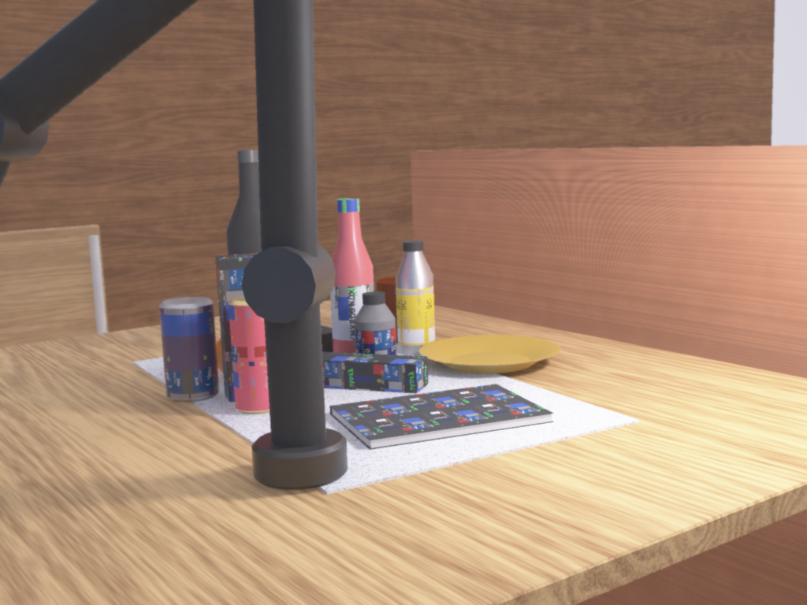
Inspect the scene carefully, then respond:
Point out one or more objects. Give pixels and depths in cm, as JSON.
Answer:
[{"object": "bottle", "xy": [414, 300], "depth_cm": 141.7}, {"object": "plate", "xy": [489, 352], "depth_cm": 141.5}]

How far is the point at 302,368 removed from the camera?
2.951ft

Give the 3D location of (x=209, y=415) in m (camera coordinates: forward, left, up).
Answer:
(1.167, 0.229, -0.133)

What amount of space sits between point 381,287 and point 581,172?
16.13 inches

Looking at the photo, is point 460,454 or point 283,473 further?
point 460,454

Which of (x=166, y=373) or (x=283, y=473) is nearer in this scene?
(x=283, y=473)

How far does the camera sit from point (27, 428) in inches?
44.83

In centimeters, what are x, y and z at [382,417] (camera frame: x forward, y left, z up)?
(108.2, 2.3, -12.6)

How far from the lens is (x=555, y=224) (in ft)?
5.66

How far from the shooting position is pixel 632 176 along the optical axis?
1.57m

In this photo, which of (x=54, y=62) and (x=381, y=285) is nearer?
(x=54, y=62)

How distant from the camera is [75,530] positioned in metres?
0.83

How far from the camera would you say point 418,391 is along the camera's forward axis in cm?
122.6

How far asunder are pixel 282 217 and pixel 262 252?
0.118 ft

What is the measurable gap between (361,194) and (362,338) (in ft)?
9.94

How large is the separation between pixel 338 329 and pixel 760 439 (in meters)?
0.58

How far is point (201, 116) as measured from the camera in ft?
12.51

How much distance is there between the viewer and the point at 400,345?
56.75 inches
